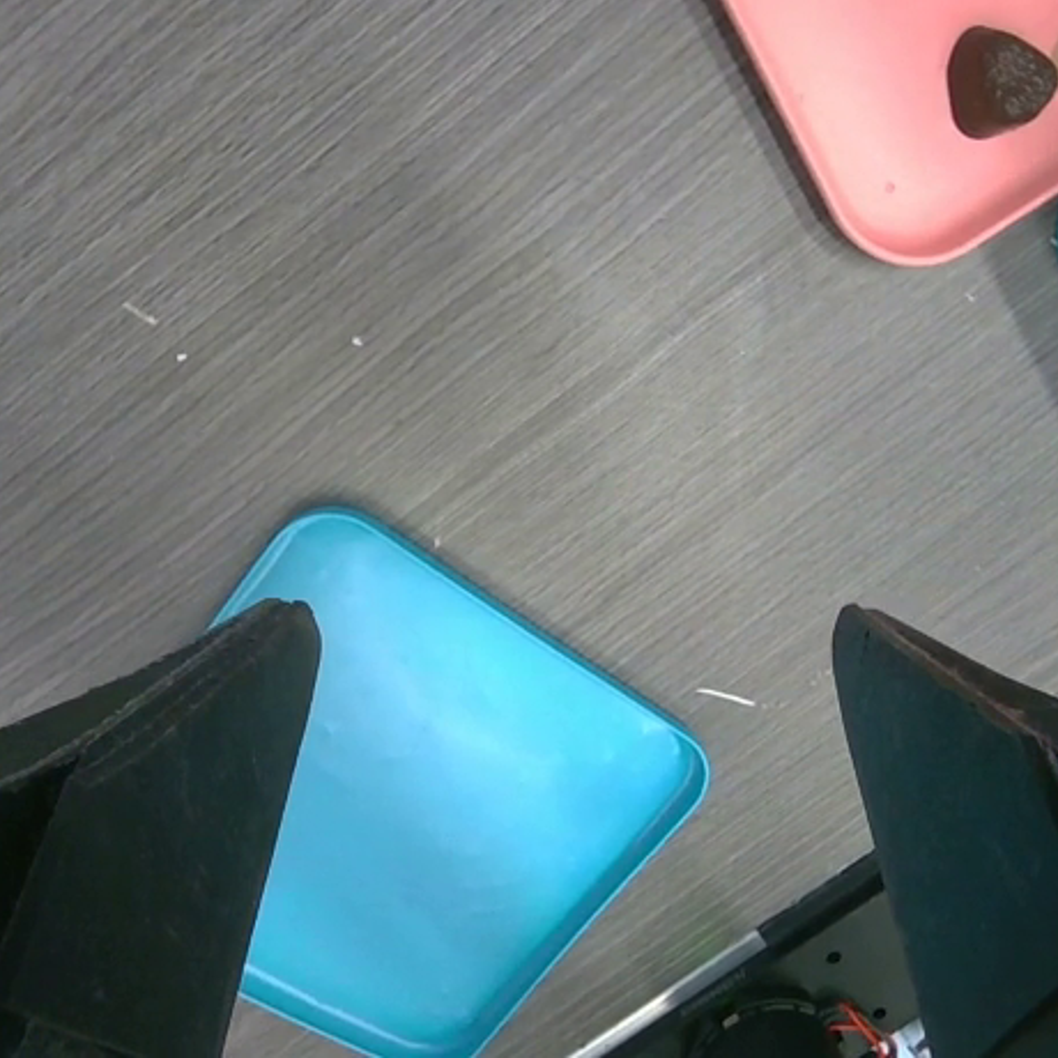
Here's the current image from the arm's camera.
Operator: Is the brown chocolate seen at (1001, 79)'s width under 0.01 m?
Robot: No.
